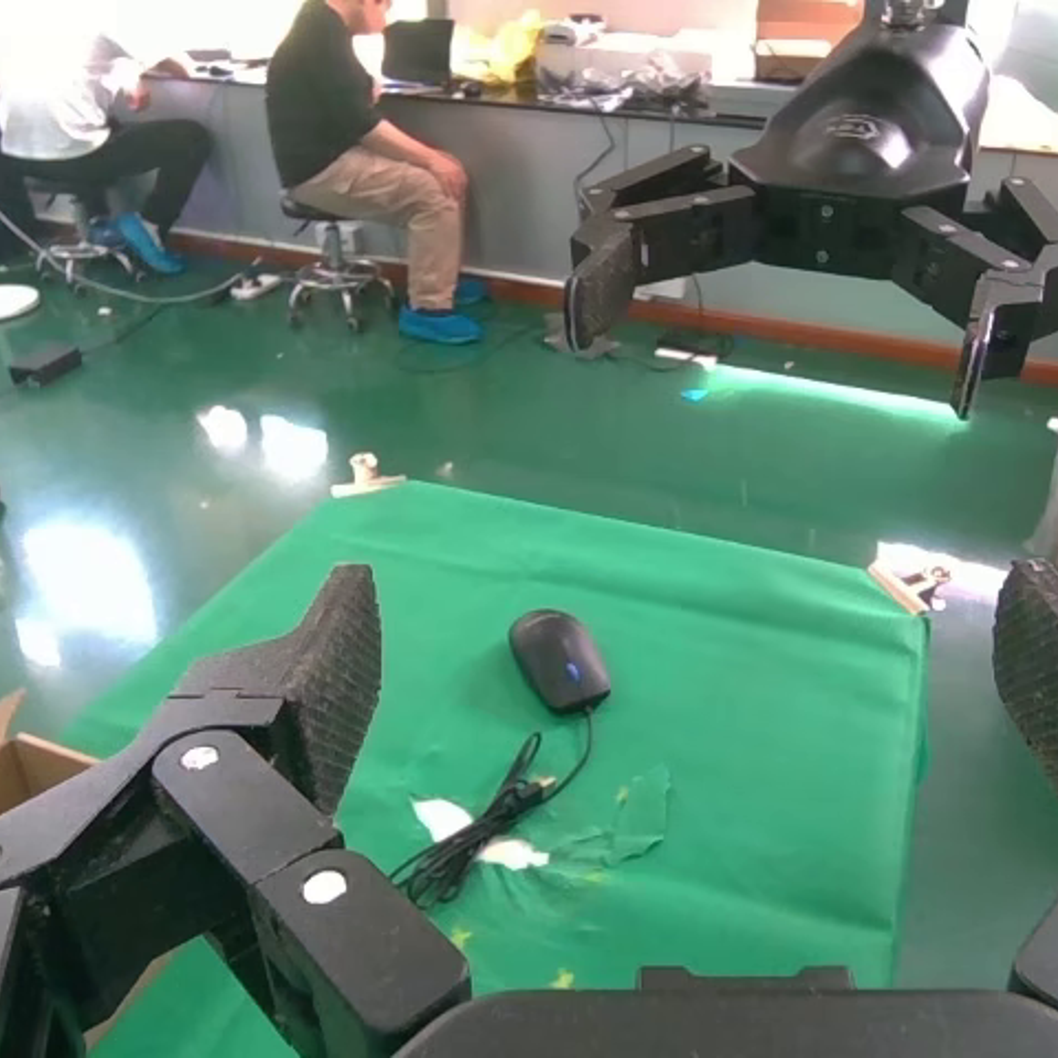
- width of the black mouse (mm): 61
